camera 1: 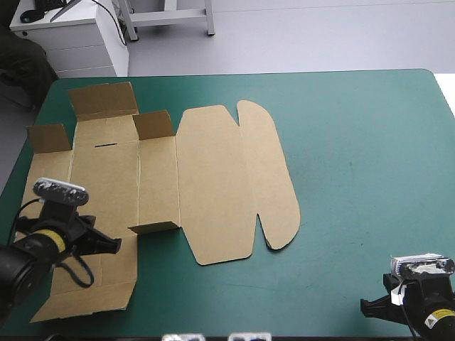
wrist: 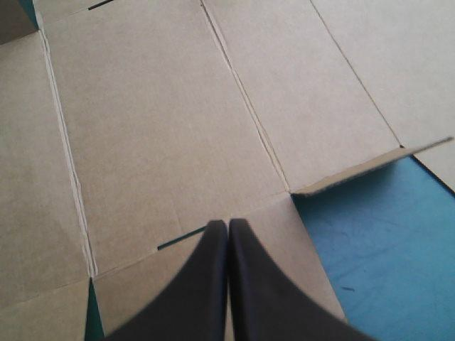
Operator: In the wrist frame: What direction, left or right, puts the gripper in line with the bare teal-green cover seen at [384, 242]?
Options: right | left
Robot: right
